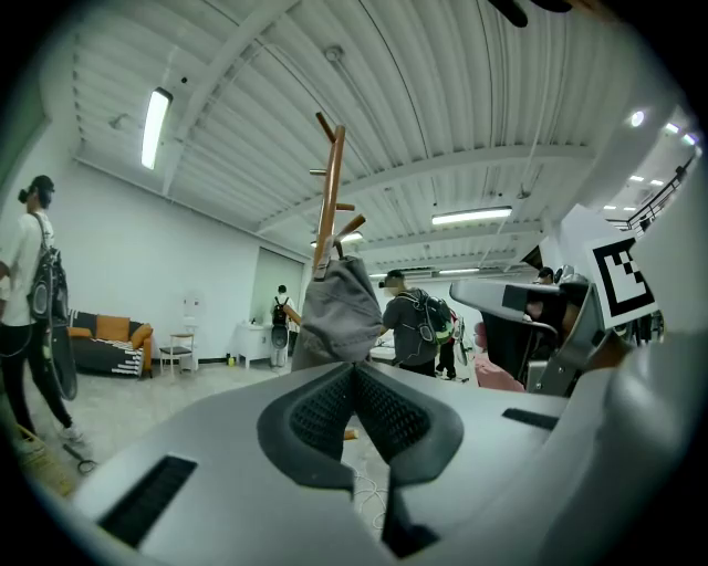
Input: What is the distance between the camera and point (368, 194)?
[A] 1.60 m [B] 2.75 m [C] 0.54 m [D] 0.93 m
Output: [B] 2.75 m
Input: Tell me how far into the scene point (407, 137) sits, measured from the camera.
[A] 1.65 m [B] 0.49 m [C] 0.90 m
Output: [A] 1.65 m
Input: How far apart, point to point, are point (386, 165) and point (231, 166)?
[A] 4.86 m [B] 2.44 m
Output: [B] 2.44 m
Input: If I drew a straight line from point (368, 194) to point (407, 137), how long would it be?
[A] 2.52 m [B] 0.27 m [C] 0.57 m [D] 1.20 m
Output: [D] 1.20 m
Input: From this vantage point, how far off is point (478, 242)?
[A] 2.71 m [B] 4.00 m
Output: [B] 4.00 m
